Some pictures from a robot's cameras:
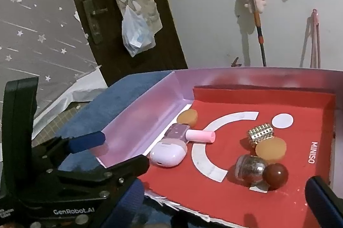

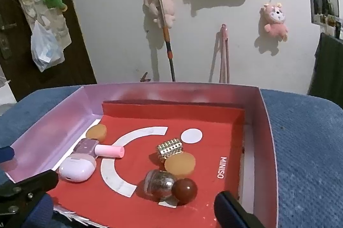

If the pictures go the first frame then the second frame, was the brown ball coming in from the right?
Yes.
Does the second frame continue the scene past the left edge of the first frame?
No.
